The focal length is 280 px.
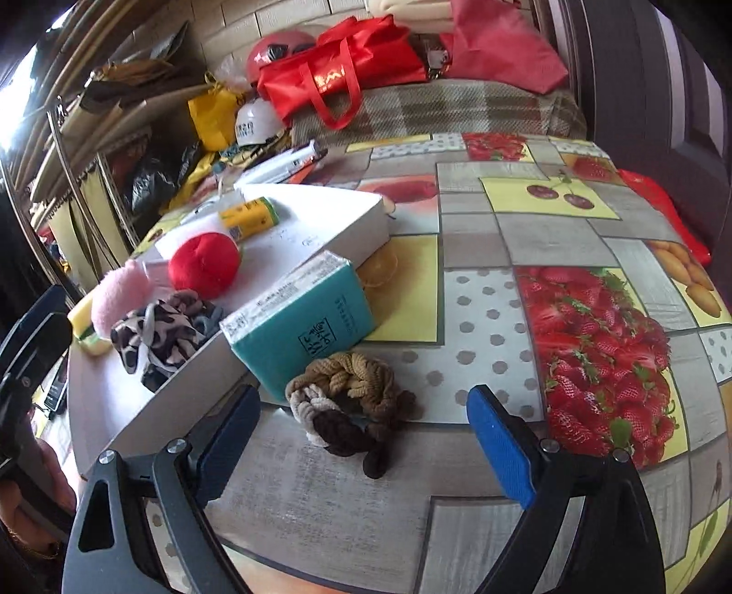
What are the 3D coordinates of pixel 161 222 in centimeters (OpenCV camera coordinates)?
(-43.0, -18.5, 46.9)

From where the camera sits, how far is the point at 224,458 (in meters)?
0.072

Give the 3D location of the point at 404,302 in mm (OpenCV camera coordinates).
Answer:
(27, -5, 188)

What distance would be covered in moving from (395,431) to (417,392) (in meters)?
0.024

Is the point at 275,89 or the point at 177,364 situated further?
the point at 275,89

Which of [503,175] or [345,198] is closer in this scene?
[345,198]

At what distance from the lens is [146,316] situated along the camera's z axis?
0.128m

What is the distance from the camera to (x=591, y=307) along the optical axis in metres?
0.145

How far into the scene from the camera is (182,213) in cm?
47.5

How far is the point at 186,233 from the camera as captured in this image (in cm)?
24.4

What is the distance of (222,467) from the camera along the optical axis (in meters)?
0.069

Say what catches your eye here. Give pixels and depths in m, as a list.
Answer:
- teal box (304, 329): 0.138 m
- fruit-print tablecloth (572, 283): 0.163 m
- tray (348, 229): 0.192 m

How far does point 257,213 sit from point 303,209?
0.179 feet

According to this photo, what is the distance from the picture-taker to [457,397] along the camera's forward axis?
5.23 inches

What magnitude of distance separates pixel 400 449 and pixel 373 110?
2.245ft

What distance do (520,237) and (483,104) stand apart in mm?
483

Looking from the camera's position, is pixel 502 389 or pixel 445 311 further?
pixel 445 311

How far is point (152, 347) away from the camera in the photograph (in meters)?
0.130
